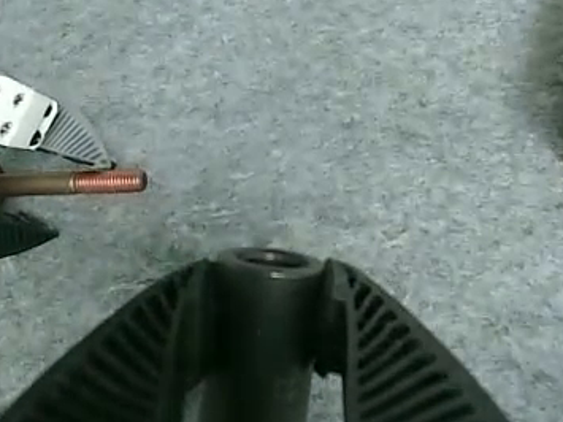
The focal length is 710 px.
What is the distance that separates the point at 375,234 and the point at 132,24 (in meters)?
0.18

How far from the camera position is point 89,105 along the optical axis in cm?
32.9

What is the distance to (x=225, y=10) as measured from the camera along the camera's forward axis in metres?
0.35

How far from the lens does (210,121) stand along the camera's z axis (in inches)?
12.17

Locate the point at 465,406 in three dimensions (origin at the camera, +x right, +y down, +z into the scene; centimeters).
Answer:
(2.4, 2.5, 9.4)

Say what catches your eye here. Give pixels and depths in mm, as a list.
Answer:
- black sleeve (254, 400): 121 mm
- bolt (81, 183): 292 mm

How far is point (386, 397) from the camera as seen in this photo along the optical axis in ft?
0.32

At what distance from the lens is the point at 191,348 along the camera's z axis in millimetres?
113

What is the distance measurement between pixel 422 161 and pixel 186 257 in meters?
0.10

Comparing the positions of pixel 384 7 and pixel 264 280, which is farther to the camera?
pixel 384 7

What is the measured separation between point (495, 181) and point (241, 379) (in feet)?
0.56

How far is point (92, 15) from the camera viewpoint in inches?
14.54

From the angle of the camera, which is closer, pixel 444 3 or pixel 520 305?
pixel 520 305

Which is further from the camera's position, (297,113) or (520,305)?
(297,113)

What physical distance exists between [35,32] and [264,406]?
30.4 centimetres

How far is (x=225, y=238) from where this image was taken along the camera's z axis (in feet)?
0.89

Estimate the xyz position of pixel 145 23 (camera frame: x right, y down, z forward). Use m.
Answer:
(-0.069, -0.095, 0.358)

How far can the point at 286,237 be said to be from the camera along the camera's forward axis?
268 mm
